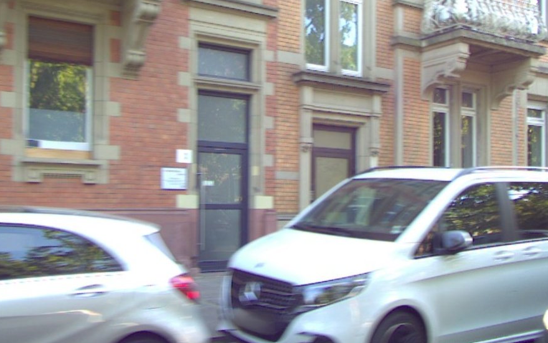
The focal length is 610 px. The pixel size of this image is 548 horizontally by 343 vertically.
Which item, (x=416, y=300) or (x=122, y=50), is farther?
(x=122, y=50)

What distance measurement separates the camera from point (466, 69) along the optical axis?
1476cm

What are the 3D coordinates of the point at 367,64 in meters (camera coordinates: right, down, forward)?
(1.92, -2.13, 13.13)

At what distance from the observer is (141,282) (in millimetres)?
4023

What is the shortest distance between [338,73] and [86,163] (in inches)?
210

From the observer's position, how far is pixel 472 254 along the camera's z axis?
18.8 ft

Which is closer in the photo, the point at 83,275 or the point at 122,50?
the point at 83,275

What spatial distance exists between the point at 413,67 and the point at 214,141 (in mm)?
5141

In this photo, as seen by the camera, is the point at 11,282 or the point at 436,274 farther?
the point at 436,274

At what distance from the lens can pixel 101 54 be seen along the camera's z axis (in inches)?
383

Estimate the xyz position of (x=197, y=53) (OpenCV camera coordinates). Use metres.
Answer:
(-1.40, -2.03, 11.03)

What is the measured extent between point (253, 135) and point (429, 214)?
6196mm

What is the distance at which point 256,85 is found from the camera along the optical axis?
11.5 metres

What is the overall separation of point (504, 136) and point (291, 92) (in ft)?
21.2

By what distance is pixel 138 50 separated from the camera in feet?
32.0

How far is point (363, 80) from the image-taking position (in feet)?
41.5

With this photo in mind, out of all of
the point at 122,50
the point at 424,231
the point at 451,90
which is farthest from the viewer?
the point at 451,90

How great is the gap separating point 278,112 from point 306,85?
0.79m

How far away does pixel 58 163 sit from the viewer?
915 centimetres

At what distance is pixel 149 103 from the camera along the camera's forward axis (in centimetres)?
1013

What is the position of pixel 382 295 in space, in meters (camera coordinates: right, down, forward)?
(0.85, 0.96, 5.00)

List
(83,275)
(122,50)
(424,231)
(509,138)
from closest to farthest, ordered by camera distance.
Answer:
(83,275) → (424,231) → (122,50) → (509,138)

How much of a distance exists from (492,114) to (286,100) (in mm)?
6041
